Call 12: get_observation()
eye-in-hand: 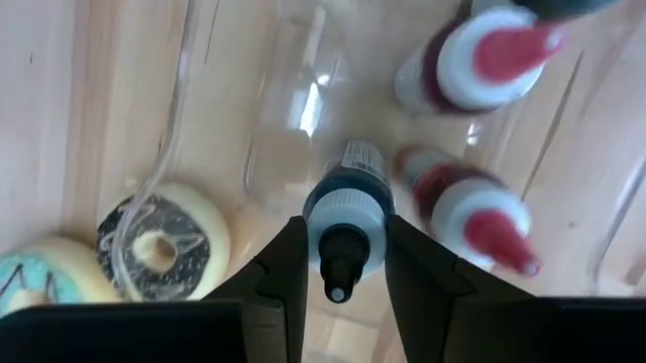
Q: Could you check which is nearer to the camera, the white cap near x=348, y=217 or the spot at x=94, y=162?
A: white cap near x=348, y=217
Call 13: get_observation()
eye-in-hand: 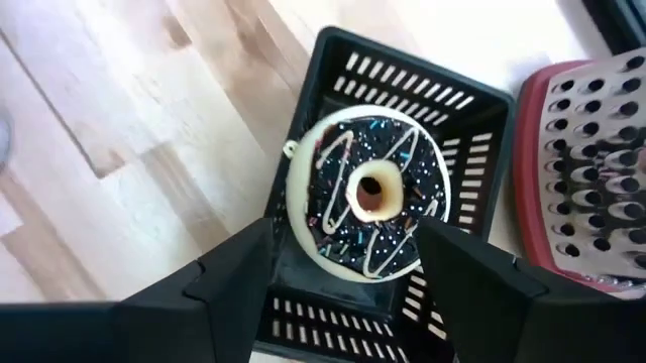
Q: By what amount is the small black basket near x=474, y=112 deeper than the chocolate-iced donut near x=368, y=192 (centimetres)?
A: 3.3
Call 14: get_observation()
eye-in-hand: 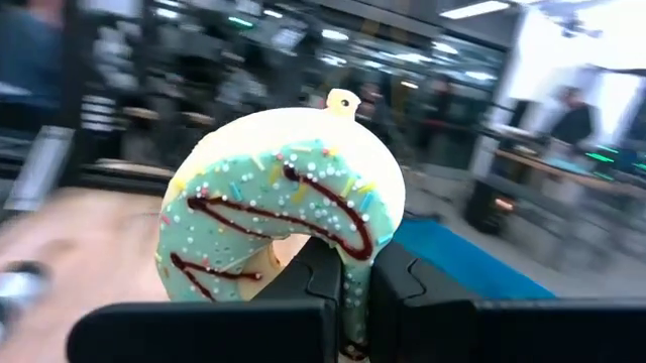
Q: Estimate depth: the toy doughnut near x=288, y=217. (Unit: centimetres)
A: 8.2
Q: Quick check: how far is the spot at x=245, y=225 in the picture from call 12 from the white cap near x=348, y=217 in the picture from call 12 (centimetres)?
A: 13.5
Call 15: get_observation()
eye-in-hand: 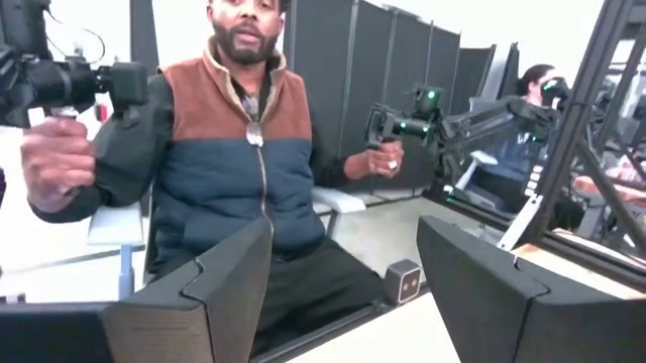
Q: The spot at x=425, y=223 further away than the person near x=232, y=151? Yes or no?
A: no
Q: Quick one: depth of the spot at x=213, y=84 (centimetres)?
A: 71.4
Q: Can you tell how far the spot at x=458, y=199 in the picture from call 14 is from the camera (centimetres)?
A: 416.3
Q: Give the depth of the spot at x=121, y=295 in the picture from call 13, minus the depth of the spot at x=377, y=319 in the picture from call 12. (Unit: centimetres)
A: -4.0
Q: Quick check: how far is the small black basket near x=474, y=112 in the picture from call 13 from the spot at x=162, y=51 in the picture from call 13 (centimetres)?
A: 19.0
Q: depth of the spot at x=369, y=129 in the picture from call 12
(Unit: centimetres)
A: 19.8
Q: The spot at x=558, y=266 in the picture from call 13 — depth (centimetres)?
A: 20.6
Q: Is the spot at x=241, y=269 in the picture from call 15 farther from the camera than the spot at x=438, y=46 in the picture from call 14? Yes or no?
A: no
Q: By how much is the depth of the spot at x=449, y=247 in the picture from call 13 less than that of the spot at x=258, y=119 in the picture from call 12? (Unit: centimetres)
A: 12.0
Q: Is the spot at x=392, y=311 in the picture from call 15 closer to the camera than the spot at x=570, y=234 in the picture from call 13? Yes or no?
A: no
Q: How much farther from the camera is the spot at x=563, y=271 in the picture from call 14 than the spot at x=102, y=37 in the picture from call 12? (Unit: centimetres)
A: 261.8
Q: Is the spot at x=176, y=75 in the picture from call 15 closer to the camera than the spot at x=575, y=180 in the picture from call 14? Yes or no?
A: yes
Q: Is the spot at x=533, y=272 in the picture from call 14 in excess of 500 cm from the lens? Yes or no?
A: no
